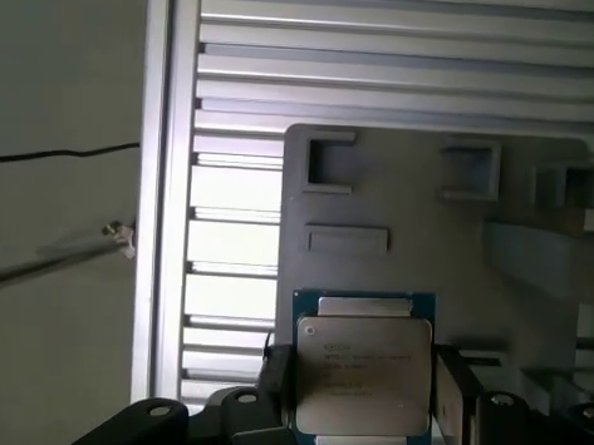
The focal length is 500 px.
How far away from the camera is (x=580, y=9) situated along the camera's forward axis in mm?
338

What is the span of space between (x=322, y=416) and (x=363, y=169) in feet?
0.714

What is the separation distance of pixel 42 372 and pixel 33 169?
50.3 centimetres

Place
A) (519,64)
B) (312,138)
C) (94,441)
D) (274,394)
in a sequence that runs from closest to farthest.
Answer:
(94,441), (274,394), (312,138), (519,64)

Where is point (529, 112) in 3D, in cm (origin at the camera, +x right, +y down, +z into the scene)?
(16.7, -8.0, 34.6)

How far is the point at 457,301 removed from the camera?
1.152ft

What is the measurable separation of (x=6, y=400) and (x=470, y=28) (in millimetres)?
1385

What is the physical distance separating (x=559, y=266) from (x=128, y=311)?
1.174 metres

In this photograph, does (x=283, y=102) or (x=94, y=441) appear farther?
(x=283, y=102)

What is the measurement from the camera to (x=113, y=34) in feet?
3.959

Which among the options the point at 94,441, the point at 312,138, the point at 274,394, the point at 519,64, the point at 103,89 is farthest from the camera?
the point at 103,89

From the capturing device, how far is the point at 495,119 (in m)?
0.347

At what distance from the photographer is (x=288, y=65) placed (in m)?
0.354

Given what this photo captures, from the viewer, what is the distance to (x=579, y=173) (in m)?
0.312

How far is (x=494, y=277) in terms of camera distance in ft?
1.142

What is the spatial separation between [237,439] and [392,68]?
0.998ft

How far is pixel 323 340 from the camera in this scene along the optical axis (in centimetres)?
15.7

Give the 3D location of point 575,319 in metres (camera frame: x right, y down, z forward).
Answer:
(0.202, 0.070, 0.349)

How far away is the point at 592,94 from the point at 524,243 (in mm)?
156

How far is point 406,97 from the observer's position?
0.350 m

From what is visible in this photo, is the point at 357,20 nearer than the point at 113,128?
Yes

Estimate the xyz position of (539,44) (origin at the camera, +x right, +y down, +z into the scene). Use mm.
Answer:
(174, -128, 342)

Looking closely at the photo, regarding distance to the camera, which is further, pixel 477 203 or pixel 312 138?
pixel 477 203
